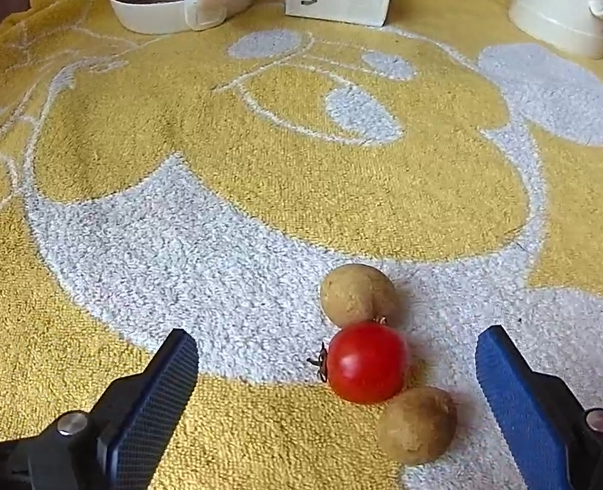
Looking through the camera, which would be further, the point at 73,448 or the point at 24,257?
the point at 24,257

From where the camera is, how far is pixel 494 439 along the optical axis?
0.14 m

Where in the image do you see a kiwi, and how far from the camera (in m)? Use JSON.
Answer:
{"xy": [359, 295], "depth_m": 0.154}

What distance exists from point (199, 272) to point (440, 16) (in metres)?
0.36

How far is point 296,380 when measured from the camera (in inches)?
6.19

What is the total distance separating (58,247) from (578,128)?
0.34 m

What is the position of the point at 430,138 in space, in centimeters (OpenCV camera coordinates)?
(7.7, -6.3, 24.8)

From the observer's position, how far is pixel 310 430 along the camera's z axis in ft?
0.47

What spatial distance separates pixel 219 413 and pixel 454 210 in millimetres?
147

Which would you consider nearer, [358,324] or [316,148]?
[358,324]

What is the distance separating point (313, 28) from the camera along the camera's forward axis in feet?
1.12

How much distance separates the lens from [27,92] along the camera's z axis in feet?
0.87

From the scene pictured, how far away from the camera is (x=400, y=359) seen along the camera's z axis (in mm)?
142

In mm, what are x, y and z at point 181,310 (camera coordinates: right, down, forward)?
(-49, 27, 174)

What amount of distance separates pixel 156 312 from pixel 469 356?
0.13m

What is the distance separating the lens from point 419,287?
0.18 meters

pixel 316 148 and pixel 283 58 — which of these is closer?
pixel 316 148

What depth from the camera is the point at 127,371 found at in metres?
0.15
